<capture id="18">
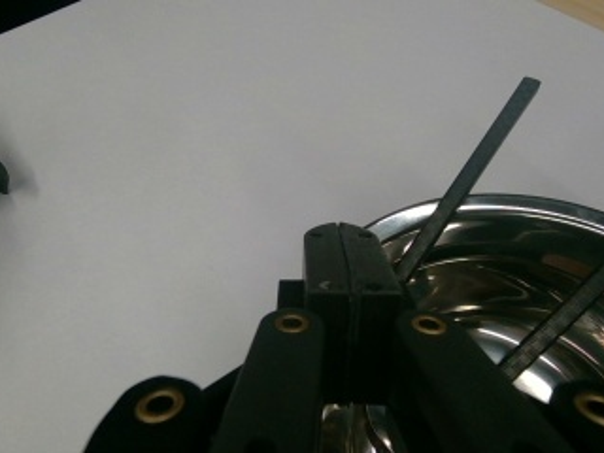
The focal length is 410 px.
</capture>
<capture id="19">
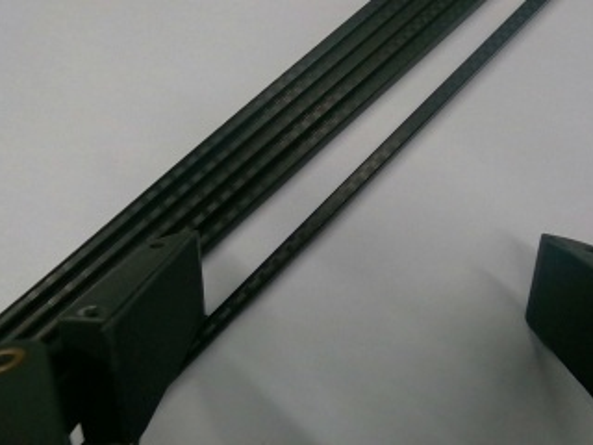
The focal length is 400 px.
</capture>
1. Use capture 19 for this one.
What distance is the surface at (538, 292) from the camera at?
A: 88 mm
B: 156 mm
A
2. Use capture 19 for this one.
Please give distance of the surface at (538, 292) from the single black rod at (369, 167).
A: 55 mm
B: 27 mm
A
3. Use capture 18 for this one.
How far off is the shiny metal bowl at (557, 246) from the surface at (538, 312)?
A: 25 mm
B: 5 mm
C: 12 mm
A
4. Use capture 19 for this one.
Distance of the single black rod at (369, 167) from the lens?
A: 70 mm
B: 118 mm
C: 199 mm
B
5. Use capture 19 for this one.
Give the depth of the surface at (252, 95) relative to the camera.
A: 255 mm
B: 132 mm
B
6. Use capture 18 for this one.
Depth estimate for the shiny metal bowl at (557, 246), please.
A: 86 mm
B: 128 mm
B
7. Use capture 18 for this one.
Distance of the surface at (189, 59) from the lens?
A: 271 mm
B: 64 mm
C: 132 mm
A
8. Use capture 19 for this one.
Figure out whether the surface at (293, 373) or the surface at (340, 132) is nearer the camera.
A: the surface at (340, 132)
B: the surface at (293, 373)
B
